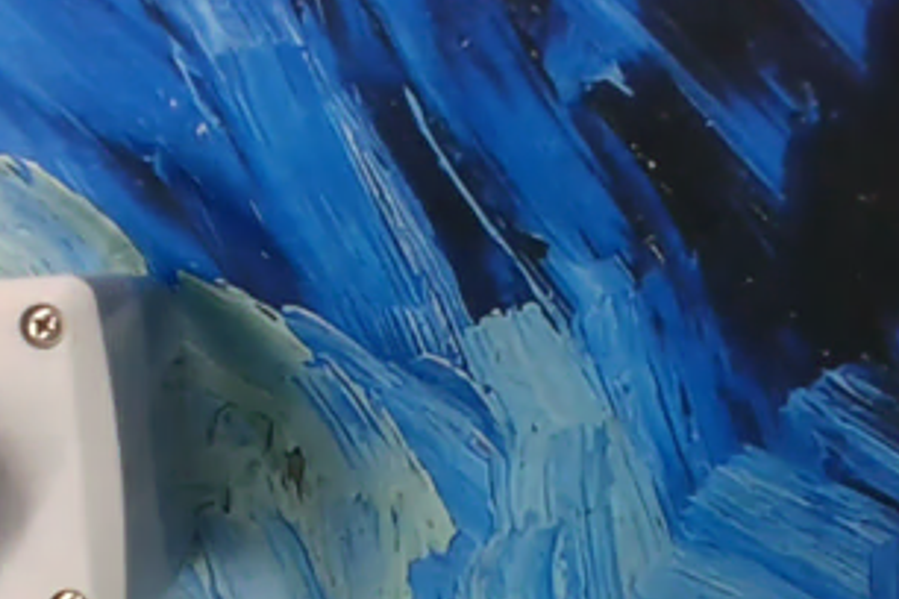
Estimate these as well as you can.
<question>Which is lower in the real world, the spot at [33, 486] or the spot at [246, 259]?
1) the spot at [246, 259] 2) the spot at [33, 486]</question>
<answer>1)</answer>
